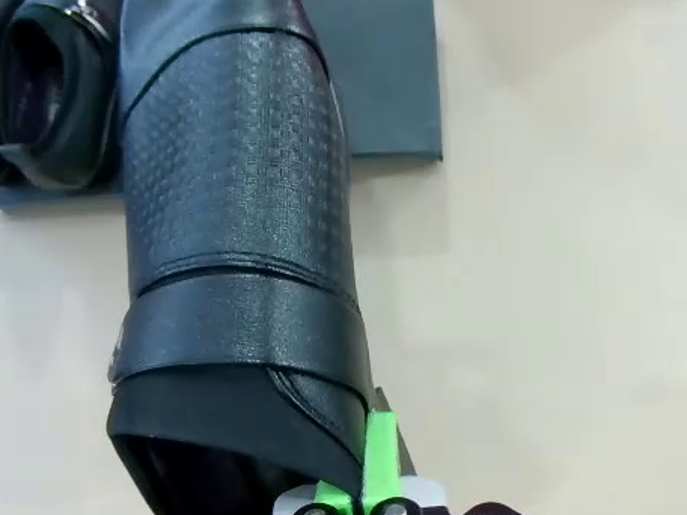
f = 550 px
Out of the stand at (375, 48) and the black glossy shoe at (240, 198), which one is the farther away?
The farther one is the stand.

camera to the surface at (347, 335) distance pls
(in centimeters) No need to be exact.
Estimated at 13 cm.

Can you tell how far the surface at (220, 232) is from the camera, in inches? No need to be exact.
Depth: 5 in.

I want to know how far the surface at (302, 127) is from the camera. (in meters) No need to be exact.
Looks like 0.14 m.

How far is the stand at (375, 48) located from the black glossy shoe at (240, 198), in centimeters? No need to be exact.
31 cm

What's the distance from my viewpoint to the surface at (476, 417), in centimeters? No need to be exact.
The camera is 40 cm from the surface at (476, 417).

